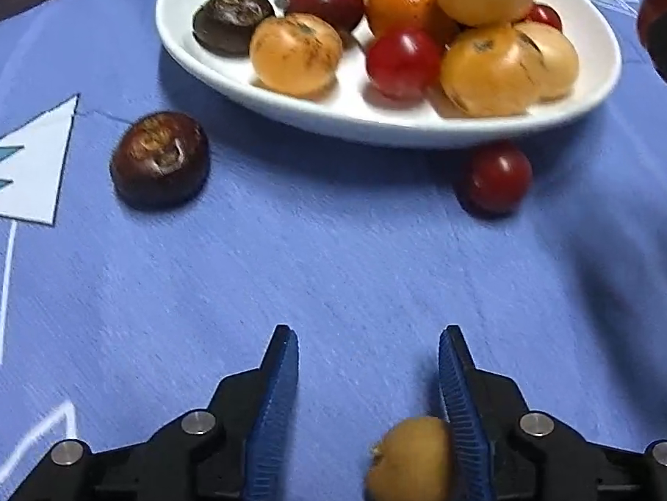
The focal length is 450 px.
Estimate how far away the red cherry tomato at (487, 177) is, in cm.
17.3
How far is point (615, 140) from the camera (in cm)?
21.4
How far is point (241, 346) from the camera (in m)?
0.14
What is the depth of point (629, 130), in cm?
22.1
